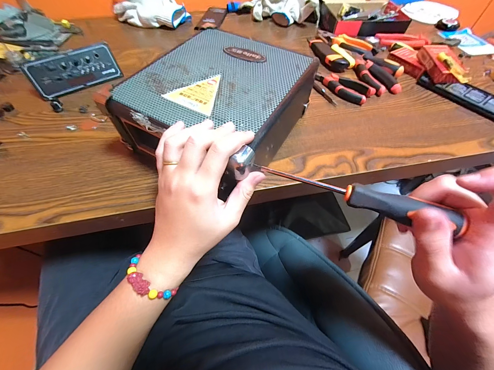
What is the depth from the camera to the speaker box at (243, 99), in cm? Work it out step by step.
Opposite edges: (95, 100), (309, 99)
True span parallel to the image plane ~ 31.8 cm
Span in the image = sqrt((309 - 95)**2 + (100 - 99)**2) = 214 px
Focal length ~ 220 px
Distance = focal length * true span / span in the image = 220 * 31.8 / 214 = 32.7 cm
